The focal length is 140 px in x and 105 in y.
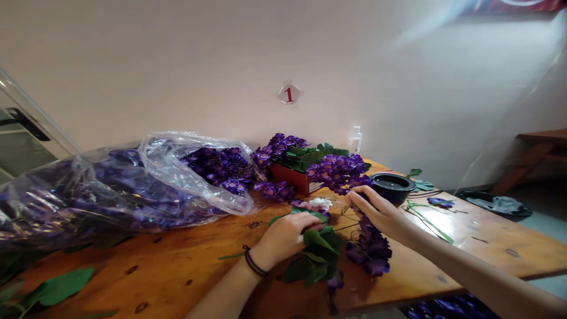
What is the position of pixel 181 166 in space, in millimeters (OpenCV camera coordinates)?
(-328, 30, 451)

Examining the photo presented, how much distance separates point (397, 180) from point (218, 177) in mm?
655

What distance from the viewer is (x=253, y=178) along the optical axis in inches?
22.89

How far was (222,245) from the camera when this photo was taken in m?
0.33

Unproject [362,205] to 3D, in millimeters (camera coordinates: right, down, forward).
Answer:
(129, 98, 225)

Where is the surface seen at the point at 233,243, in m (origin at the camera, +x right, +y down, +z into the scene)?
(-0.119, 0.266, 0.333)

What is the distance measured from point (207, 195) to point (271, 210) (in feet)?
0.65

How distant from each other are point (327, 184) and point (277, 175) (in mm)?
247

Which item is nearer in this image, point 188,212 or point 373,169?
point 188,212

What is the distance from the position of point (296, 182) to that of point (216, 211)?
0.920 ft

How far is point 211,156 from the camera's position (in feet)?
2.04

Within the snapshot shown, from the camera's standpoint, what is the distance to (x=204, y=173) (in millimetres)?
599

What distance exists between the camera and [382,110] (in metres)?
0.74

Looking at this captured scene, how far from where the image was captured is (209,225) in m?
0.39

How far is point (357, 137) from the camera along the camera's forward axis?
2.486 feet

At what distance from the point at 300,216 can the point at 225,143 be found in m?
0.54

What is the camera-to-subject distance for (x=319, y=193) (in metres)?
0.49

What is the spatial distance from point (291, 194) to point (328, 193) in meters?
0.13

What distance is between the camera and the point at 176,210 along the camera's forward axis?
38.7 centimetres
